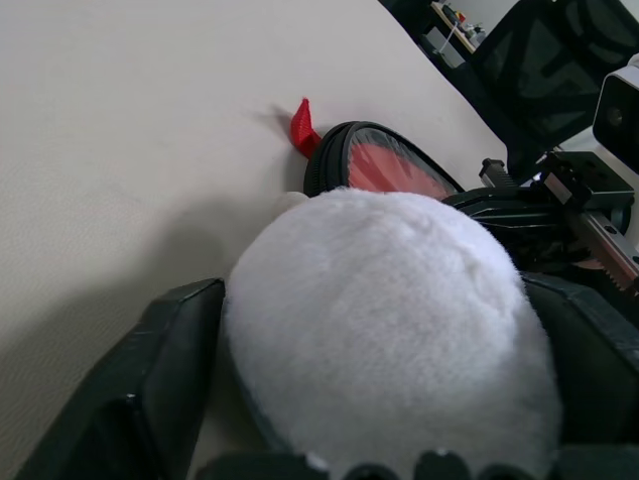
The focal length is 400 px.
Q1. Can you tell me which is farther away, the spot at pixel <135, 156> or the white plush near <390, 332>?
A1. That would be the spot at pixel <135, 156>.

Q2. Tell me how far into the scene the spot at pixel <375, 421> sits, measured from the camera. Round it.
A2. The camera is 7 cm from the spot at pixel <375, 421>.

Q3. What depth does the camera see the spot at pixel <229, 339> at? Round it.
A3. Close to 9 cm.

